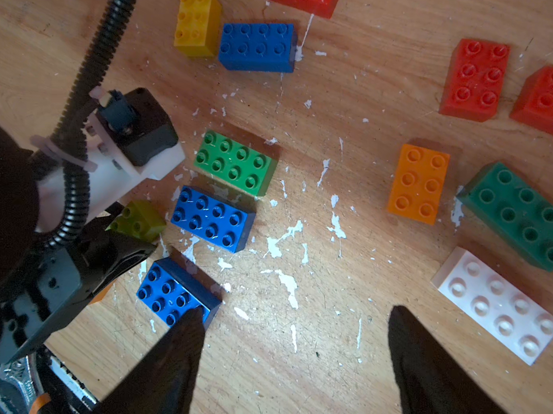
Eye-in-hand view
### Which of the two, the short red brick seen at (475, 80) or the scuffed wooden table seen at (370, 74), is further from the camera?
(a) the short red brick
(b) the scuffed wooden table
(b)

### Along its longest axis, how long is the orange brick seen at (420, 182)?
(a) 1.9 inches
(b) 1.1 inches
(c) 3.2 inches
(a)

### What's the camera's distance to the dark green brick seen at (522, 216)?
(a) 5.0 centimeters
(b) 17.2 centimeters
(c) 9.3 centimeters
(b)

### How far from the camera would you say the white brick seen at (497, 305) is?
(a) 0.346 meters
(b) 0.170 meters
(b)

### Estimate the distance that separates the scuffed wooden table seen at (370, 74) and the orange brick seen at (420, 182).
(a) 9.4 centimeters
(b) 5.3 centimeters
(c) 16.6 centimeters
(a)

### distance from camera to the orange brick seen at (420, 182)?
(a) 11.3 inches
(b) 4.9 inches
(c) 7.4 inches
(c)

